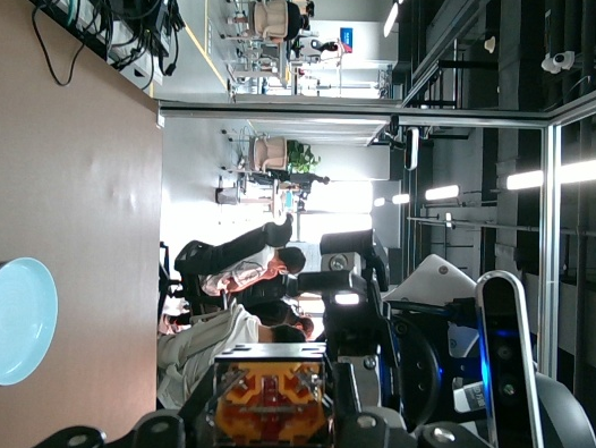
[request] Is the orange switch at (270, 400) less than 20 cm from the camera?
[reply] yes
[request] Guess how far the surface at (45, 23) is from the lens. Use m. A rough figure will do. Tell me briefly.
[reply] Relative to the camera, the surface at (45, 23) sits at a depth of 0.73 m.
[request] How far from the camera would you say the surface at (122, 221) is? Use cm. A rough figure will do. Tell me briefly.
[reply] The camera sees the surface at (122, 221) at a depth of 105 cm.
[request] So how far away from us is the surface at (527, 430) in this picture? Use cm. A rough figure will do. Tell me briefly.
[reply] In this image, the depth of the surface at (527, 430) is roughly 20 cm.
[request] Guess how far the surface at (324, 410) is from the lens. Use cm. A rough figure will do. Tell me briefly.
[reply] The surface at (324, 410) appears at a camera distance of 13 cm.
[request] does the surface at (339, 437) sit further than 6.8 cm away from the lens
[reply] yes
